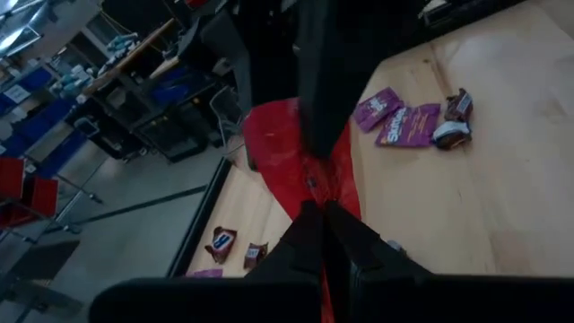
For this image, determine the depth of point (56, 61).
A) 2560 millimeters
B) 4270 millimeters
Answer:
B
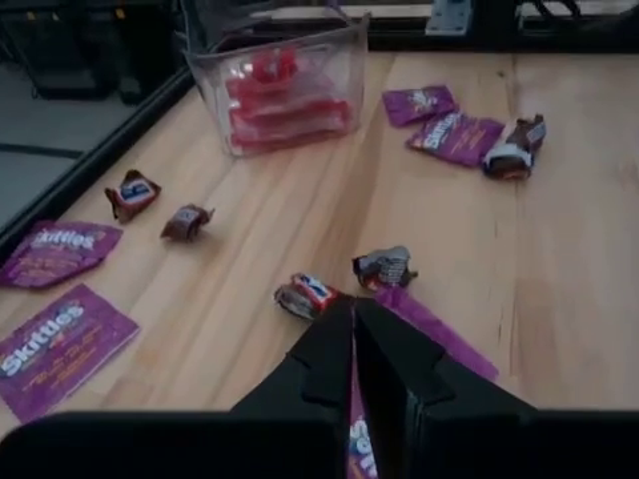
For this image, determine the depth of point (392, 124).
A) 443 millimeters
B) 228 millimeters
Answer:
A
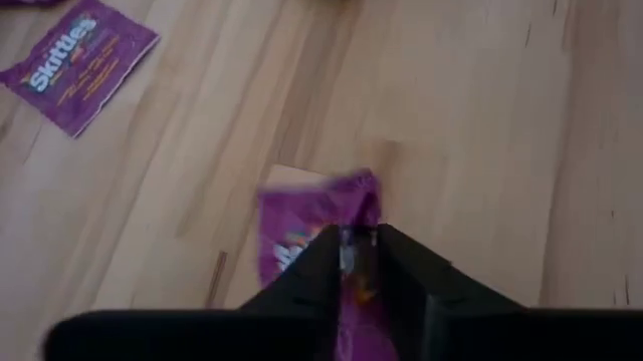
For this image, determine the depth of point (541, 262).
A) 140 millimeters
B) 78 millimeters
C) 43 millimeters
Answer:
A
